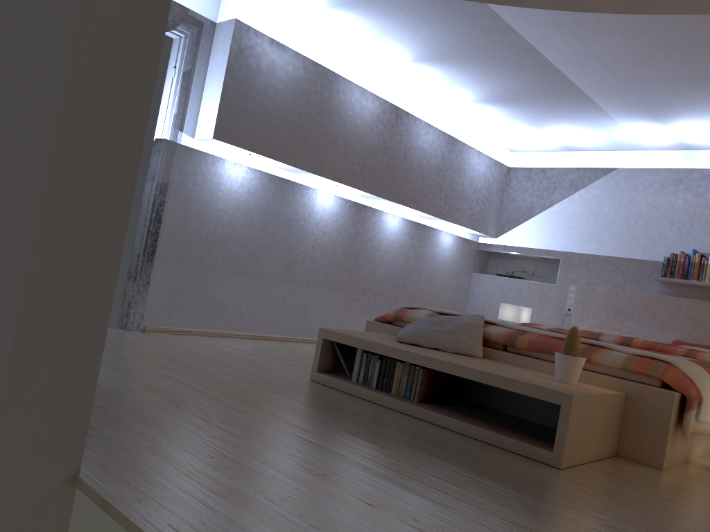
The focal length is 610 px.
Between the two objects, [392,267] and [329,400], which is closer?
[329,400]

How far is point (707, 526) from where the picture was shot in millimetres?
2065

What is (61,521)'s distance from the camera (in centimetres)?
152

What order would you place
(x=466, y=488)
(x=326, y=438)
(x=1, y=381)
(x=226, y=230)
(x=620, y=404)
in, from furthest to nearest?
(x=226, y=230)
(x=620, y=404)
(x=326, y=438)
(x=466, y=488)
(x=1, y=381)

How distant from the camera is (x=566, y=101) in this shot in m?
5.08

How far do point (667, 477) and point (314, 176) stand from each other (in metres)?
3.29

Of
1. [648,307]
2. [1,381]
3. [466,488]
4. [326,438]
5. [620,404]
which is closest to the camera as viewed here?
[1,381]

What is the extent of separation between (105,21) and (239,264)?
330cm

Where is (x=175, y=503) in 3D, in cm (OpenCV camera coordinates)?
(-43, 57, 146)

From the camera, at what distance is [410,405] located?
3.01 meters

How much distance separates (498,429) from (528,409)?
0.46 m

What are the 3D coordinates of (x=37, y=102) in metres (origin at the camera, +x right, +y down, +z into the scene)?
(-0.77, -0.40, 1.50)

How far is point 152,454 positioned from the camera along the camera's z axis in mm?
1774

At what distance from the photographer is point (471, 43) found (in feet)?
14.1

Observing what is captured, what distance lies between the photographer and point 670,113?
4.92m

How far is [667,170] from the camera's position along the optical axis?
19.3 feet

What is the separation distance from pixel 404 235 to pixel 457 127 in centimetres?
123

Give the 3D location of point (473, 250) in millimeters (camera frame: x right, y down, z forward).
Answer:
(1370, -180, 7085)

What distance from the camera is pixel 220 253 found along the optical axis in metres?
4.55

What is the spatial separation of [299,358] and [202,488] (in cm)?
270

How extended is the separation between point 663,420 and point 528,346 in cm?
78

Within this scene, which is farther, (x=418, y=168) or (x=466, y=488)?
(x=418, y=168)

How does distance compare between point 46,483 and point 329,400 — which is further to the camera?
point 329,400
